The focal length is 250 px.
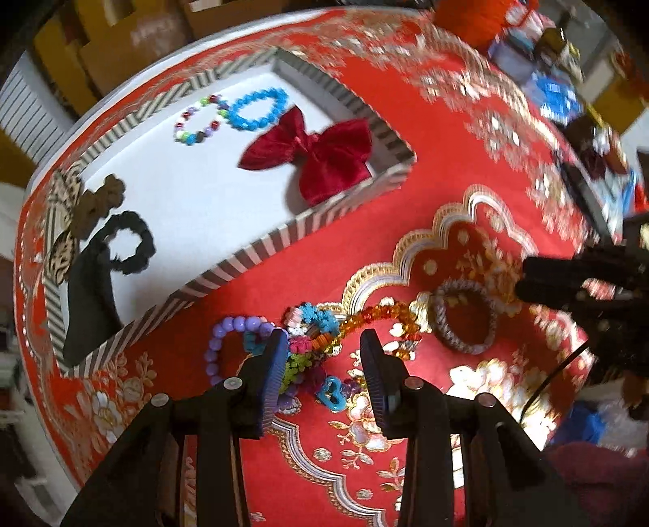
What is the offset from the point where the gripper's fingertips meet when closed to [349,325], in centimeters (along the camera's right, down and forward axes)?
(1.6, 0.0, 2.8)

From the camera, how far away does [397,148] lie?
0.535ft

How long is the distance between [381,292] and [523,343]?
0.467ft

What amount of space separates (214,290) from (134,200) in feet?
0.426

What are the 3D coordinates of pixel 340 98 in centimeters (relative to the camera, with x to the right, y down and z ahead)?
(1.4, -15.6, 18.4)

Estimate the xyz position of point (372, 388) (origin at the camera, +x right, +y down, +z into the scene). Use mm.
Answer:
(19, 47, 91)

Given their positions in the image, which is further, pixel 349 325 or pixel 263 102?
pixel 263 102

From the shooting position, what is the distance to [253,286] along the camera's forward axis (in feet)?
0.535

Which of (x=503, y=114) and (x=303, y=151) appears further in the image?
(x=503, y=114)

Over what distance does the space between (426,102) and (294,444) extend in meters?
0.359

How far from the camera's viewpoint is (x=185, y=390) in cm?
14.1

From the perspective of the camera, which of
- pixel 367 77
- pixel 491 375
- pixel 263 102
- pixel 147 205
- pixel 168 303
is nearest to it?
pixel 168 303

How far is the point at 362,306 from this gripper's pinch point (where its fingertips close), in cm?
4.3

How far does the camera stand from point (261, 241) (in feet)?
0.444

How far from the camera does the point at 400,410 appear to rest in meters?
0.071

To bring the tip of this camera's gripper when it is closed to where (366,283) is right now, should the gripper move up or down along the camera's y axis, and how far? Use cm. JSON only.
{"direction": "up", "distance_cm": 2.7}

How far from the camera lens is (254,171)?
185mm

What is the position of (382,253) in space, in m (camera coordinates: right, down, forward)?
(0.041, -0.014, 0.174)

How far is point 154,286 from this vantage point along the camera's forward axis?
15.8 centimetres

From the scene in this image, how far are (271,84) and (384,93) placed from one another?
0.130m

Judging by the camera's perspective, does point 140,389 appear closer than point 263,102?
Yes

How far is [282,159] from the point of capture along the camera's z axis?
18.1 centimetres

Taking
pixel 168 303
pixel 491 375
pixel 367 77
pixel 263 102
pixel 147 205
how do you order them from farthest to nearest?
pixel 367 77
pixel 263 102
pixel 147 205
pixel 491 375
pixel 168 303

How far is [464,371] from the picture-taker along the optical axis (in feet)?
0.501

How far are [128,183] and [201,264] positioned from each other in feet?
0.451

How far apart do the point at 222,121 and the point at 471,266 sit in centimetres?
26.5

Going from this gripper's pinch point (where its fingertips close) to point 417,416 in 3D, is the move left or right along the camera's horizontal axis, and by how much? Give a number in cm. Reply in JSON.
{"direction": "right", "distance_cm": 2.8}
